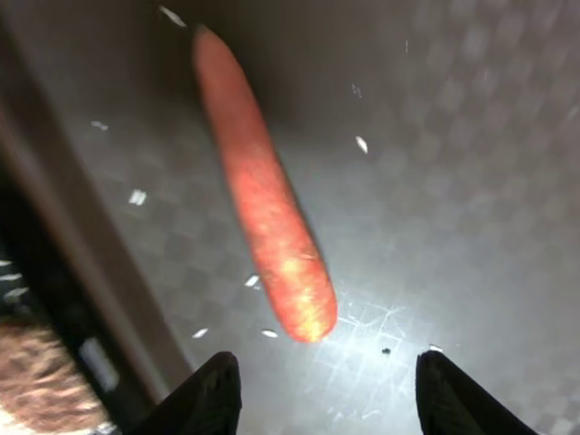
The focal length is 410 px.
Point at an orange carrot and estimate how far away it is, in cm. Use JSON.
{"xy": [293, 272], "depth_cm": 16.8}
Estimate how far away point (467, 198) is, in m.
0.199
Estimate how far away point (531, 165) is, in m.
0.200
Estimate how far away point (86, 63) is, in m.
0.164
